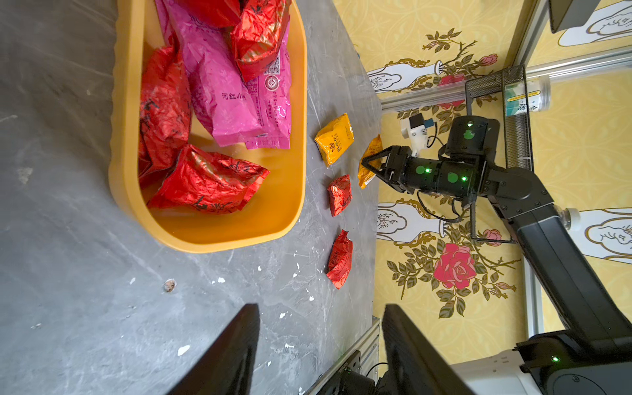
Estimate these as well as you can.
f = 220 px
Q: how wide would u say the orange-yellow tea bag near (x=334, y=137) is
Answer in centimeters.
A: It measures about 5.9 cm.
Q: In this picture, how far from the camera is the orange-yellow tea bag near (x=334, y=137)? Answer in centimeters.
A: Close to 40.4 cm.
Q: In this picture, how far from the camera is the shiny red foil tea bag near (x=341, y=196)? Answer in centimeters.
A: The camera is 42.4 cm from the shiny red foil tea bag near (x=341, y=196).
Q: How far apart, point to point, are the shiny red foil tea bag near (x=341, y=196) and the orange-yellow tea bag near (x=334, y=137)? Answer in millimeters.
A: Approximately 104 mm.
